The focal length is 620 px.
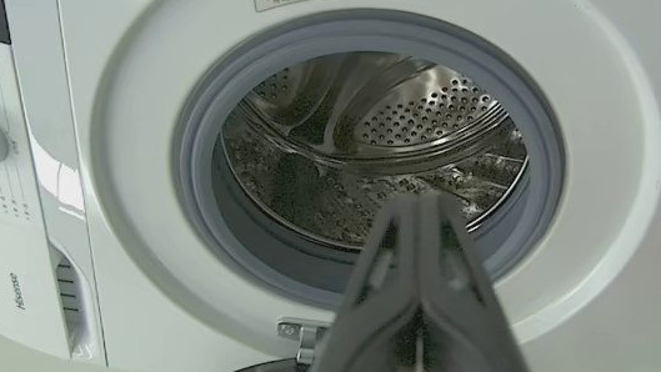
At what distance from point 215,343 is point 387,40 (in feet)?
1.303

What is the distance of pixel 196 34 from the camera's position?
464 mm

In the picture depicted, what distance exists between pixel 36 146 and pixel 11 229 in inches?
4.85

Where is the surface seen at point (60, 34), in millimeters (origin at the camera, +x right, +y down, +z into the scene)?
(-192, -109, 468)

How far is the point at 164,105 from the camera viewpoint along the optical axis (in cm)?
50.8

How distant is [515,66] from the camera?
462 millimetres

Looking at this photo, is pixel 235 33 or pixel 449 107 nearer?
pixel 235 33

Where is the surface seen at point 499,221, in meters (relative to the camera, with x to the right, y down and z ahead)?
(0.171, 0.036, 0.614)

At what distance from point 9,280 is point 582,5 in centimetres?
61.5

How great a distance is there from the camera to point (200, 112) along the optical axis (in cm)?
50.8

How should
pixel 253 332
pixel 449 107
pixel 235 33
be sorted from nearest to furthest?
pixel 235 33, pixel 253 332, pixel 449 107

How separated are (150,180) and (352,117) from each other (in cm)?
44.6

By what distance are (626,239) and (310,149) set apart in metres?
0.554

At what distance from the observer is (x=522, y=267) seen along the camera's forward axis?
59.7cm

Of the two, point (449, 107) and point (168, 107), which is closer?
point (168, 107)

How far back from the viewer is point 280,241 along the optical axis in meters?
0.669

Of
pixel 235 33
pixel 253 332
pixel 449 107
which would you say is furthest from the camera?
pixel 449 107

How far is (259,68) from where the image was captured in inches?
18.67

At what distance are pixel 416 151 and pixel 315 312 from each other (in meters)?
0.401

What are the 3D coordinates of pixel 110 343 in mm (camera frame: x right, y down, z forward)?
(-244, 177, 728)

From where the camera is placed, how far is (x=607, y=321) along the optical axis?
0.613m

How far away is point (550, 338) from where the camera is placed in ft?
2.090

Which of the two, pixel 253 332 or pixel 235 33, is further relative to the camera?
pixel 253 332
